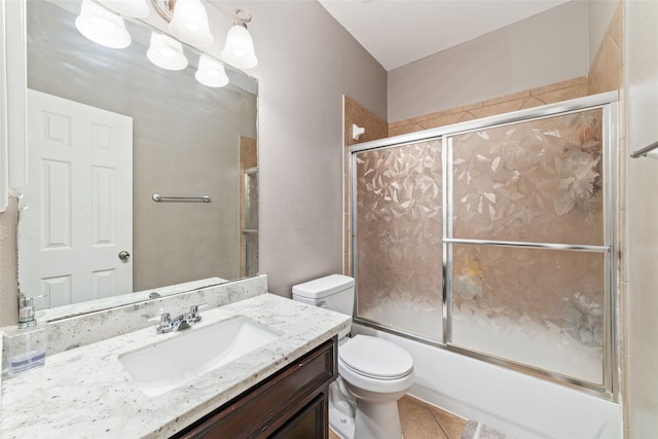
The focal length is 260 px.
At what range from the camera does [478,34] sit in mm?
2080

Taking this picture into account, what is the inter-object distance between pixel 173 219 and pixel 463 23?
2381 mm

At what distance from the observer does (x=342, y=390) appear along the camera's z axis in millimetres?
1611

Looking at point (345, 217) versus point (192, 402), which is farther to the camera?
point (345, 217)

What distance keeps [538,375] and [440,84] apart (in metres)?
2.24

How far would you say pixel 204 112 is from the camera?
116 cm

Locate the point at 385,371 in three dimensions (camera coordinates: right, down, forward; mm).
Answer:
(274, 744, 1271)

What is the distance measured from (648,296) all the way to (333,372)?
1139 millimetres

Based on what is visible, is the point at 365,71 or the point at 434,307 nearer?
the point at 434,307

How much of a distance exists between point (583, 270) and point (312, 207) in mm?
1472

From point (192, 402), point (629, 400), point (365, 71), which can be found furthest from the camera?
point (365, 71)

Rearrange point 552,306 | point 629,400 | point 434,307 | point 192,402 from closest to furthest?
1. point 192,402
2. point 629,400
3. point 552,306
4. point 434,307

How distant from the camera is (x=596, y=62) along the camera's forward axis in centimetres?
150

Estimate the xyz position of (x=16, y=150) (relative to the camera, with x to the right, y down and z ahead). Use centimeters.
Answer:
(-57, -13, 47)

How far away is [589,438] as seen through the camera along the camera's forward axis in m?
1.24

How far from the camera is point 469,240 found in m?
1.58

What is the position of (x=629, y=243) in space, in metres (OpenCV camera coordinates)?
(1.26, 0.10, 1.09)

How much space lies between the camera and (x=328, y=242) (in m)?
1.87

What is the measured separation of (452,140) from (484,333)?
1197 millimetres

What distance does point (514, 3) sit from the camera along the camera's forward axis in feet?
5.85

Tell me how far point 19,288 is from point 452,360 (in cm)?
200

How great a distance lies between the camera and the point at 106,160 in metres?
0.88

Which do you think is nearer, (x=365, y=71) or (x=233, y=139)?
(x=233, y=139)
